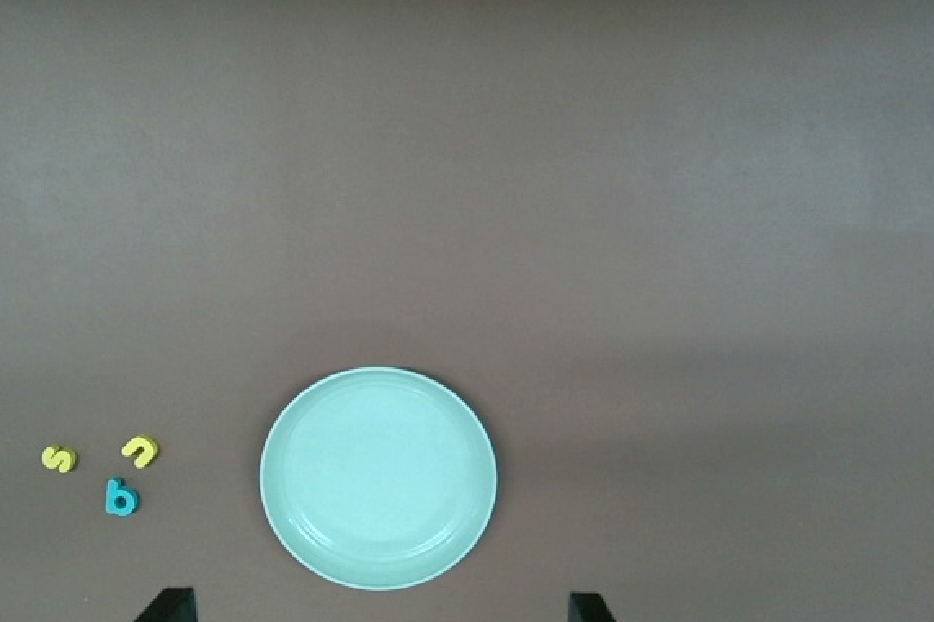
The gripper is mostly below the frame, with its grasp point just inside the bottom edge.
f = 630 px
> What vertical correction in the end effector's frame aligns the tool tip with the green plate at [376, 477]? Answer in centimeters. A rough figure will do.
down by 7 cm
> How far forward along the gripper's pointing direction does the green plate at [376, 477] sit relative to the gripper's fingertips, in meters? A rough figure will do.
approx. 0.38 m
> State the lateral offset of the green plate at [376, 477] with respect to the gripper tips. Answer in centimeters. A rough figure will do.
left by 3 cm
